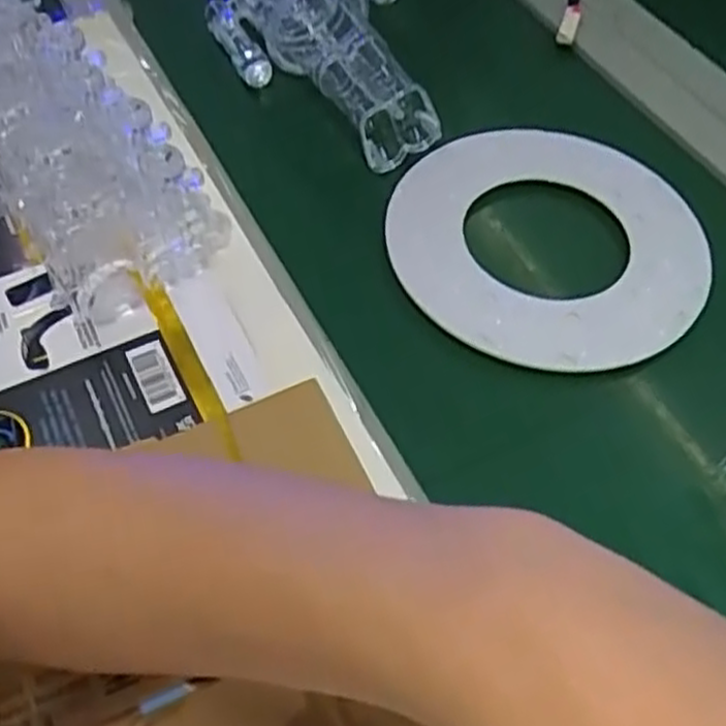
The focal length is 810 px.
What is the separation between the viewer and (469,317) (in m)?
0.47

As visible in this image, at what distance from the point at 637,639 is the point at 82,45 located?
0.44m

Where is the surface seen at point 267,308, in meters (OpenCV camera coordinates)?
(-0.054, -0.031, 0.461)

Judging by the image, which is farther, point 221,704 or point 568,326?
point 568,326

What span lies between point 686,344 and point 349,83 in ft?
0.89

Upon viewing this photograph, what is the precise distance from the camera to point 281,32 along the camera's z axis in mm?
581

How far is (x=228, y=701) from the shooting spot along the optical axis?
1.120 feet

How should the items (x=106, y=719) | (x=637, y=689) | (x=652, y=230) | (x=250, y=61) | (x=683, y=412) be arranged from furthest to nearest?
(x=250, y=61) → (x=652, y=230) → (x=683, y=412) → (x=106, y=719) → (x=637, y=689)

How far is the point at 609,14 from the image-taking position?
643 mm

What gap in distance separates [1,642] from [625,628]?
0.719 feet

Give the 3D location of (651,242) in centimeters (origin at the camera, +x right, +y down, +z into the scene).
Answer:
(17.4, -7.3, 49.2)

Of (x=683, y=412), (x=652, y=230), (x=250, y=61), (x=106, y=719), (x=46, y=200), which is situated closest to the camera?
(x=106, y=719)

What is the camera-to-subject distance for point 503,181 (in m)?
0.53

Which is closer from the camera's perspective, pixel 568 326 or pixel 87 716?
pixel 87 716

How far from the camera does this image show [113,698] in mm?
341

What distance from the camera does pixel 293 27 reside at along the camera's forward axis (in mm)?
581

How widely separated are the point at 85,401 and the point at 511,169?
0.992ft

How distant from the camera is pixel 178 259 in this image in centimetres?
45.3

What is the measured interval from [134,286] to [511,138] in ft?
0.90

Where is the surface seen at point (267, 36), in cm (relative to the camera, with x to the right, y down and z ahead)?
(-7.0, -24.0, 58.3)

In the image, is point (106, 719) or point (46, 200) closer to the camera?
point (106, 719)

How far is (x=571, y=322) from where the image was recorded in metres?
0.47

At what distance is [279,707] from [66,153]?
27.8 cm
